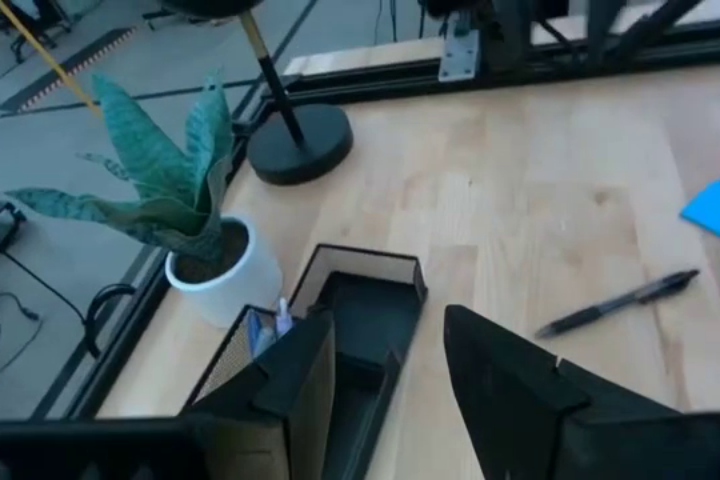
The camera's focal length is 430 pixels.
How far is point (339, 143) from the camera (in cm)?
57.5
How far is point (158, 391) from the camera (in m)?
0.426
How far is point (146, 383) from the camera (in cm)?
43.6
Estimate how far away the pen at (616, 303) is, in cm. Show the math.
Actual size ≈ 13.4 cm
Edges: (538, 331), (694, 277)
Size in pixels = √((694 - 538)² + (331 - 277)²) = 165 px
Depth = focal length × actual size / size in pixels = 430 × 13.4 / 165 = 34.9 cm
